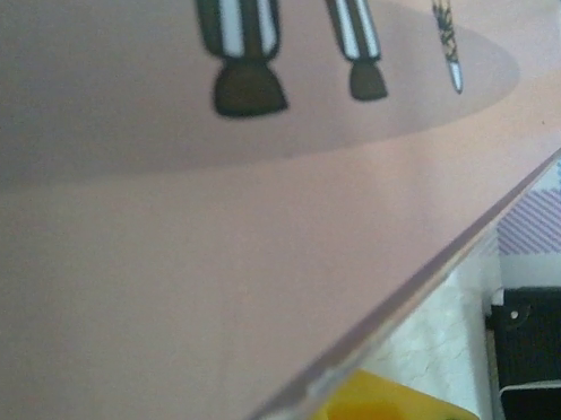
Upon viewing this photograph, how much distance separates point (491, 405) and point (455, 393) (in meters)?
0.122

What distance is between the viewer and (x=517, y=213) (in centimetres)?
62.8

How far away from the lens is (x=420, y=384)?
29.5 cm

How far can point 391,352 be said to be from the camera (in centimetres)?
26.4

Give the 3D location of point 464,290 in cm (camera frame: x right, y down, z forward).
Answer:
(17.2, 7.6, 41.3)

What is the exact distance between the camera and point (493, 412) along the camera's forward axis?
440 millimetres

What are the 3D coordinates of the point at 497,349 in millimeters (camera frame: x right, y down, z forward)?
(222, 143, 450)

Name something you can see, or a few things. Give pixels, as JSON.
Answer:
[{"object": "pink box", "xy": [212, 273]}]

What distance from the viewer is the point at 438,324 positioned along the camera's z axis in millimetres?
339

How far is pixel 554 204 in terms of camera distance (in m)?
0.603

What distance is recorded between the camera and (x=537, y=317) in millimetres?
428

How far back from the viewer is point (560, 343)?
1.361 feet
